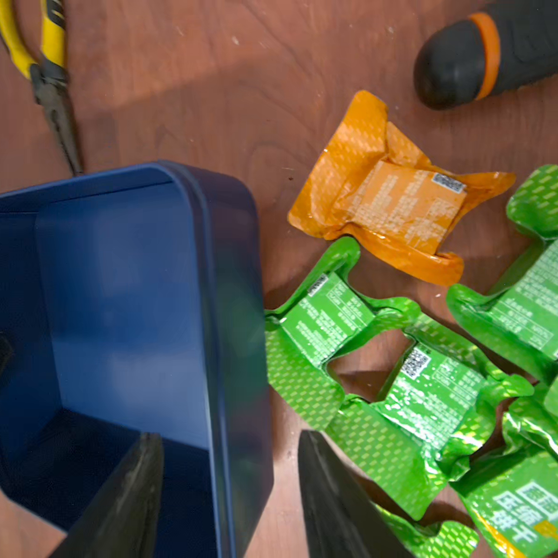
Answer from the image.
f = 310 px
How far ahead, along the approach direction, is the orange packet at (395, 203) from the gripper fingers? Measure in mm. I'd say 89 mm.
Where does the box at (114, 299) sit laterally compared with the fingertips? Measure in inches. It's 4 in to the left.
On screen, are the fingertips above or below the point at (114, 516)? In the camera image, the fingertips are above the point at (114, 516).
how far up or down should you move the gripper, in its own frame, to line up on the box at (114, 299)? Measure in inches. Go 1 in down.
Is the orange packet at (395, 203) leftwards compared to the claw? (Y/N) N
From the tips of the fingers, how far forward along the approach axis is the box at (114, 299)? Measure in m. Still 0.13 m.
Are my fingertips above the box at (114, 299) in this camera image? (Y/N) N.
